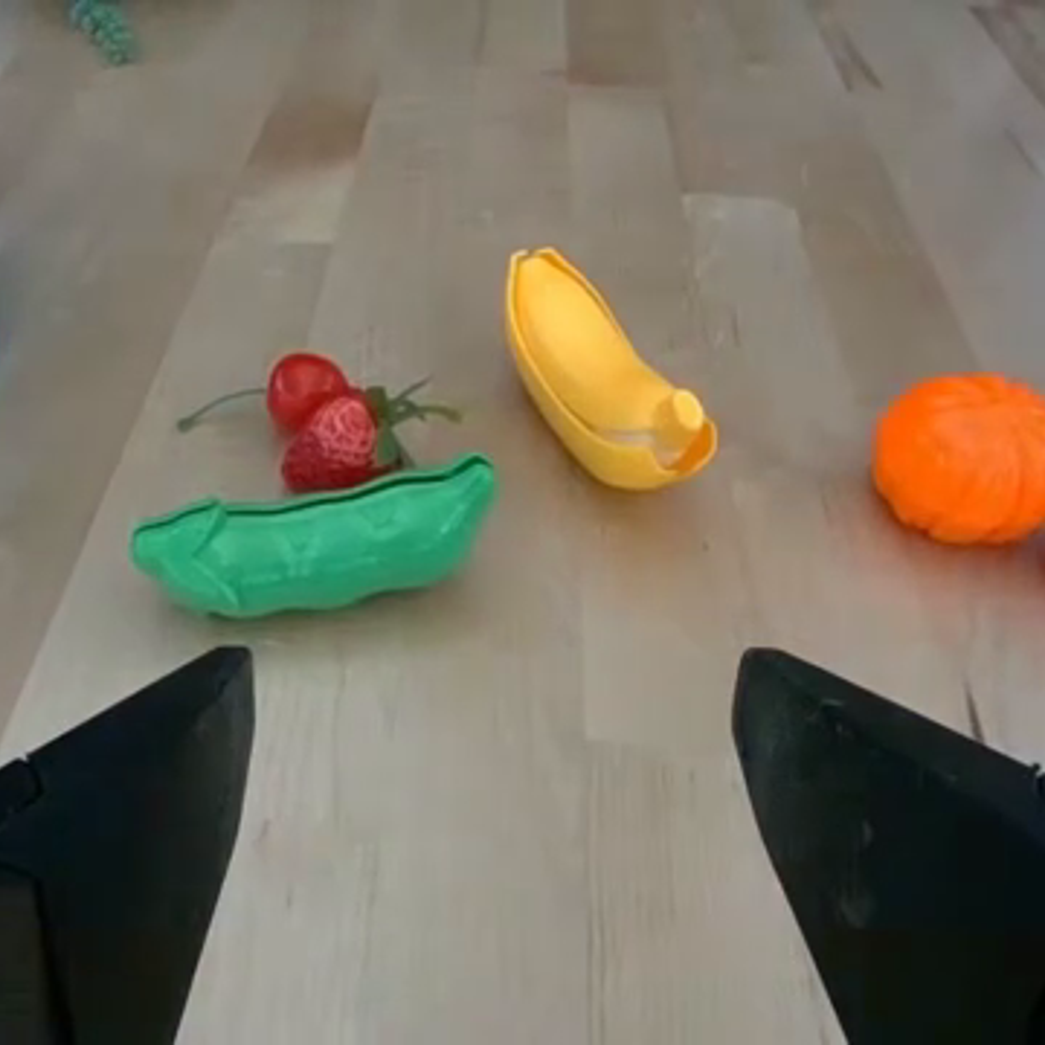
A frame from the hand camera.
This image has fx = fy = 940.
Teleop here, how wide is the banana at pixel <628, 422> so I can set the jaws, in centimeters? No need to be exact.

3cm

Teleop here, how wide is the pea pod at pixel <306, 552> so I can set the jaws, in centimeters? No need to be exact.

3cm

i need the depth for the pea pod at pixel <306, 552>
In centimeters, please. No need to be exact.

23cm

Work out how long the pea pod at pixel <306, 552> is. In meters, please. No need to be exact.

0.08m

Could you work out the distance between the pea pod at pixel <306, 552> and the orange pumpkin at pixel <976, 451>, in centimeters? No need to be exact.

18cm

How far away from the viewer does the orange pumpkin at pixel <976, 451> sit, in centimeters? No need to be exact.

25cm

